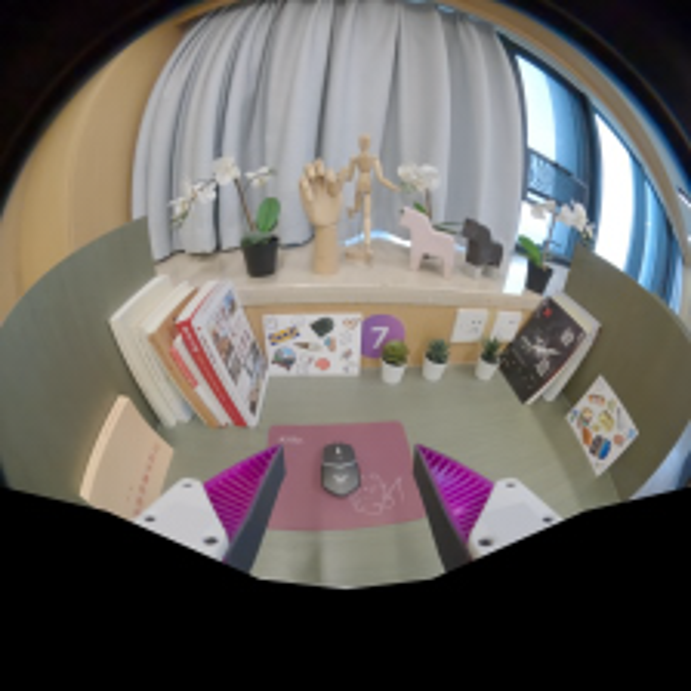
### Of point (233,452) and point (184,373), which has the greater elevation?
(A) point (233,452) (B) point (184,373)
B

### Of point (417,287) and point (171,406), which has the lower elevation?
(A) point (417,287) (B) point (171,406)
B

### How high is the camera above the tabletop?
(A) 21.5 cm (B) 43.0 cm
B

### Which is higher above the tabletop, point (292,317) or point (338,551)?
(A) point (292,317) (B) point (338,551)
A

